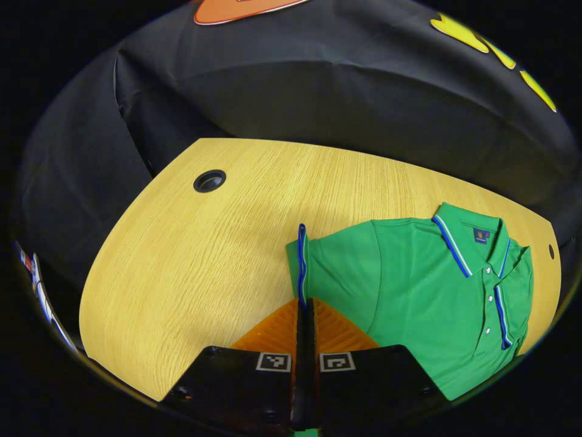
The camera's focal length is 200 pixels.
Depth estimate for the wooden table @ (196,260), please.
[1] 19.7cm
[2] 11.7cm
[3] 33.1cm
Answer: [1] 19.7cm
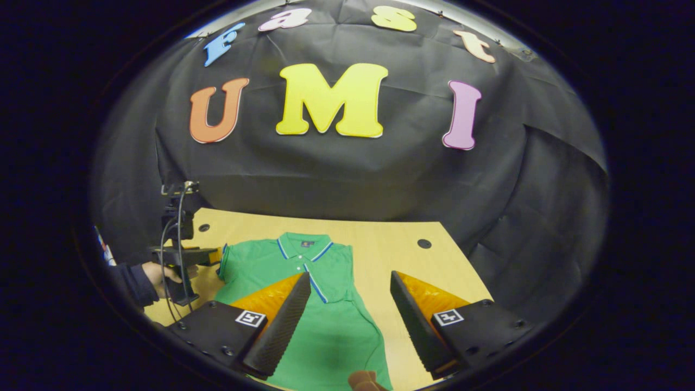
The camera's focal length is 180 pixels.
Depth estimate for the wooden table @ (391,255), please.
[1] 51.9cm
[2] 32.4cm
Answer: [1] 51.9cm
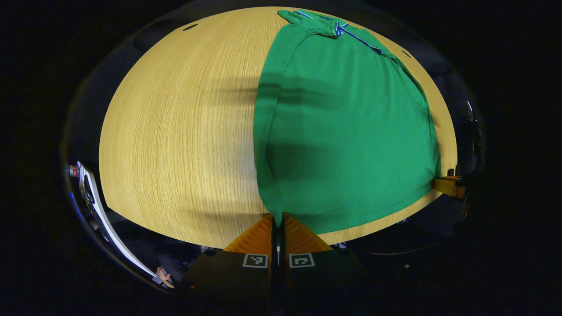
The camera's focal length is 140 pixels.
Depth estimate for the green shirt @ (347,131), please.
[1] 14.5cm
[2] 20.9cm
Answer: [1] 14.5cm
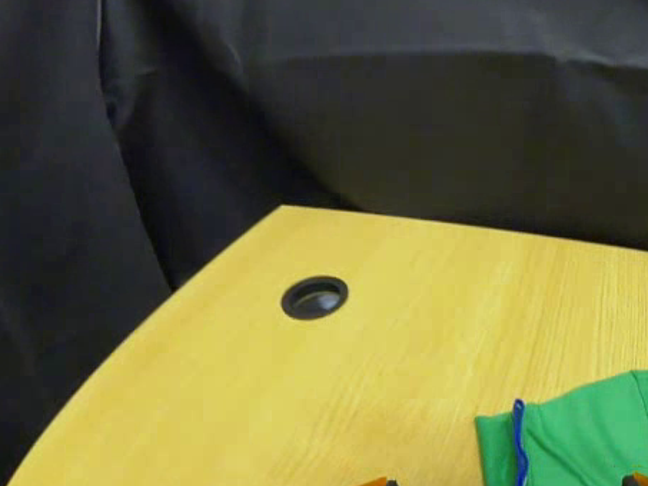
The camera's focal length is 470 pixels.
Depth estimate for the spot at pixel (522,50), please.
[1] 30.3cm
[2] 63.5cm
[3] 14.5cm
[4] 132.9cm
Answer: [1] 30.3cm
